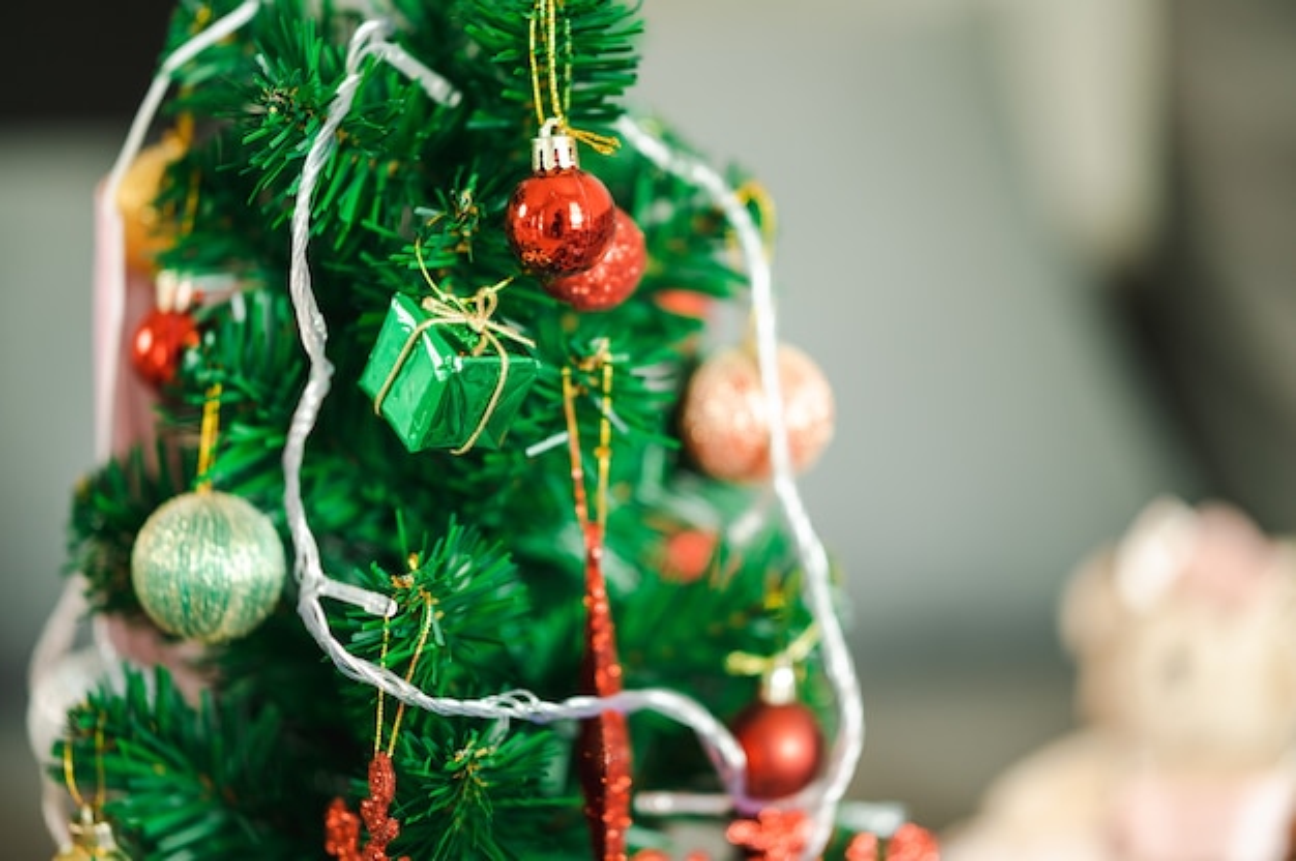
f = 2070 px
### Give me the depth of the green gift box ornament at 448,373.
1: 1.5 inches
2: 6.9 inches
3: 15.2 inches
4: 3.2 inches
3

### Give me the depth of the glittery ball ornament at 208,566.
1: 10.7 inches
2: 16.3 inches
2

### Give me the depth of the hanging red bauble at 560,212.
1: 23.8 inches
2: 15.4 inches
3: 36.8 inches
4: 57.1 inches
2

